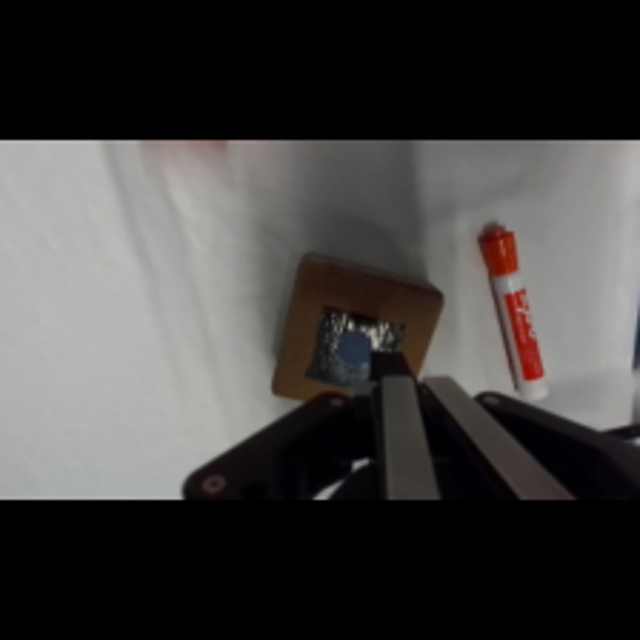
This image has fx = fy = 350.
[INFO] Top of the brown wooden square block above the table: 1.5 in
